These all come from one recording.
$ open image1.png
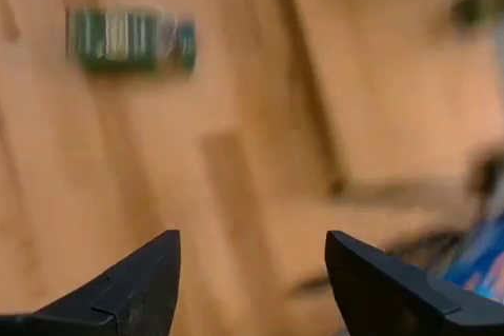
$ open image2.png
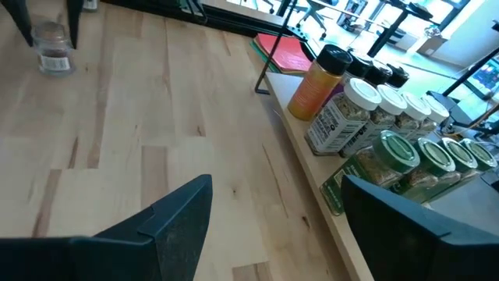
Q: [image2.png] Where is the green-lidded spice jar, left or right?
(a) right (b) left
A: (a) right
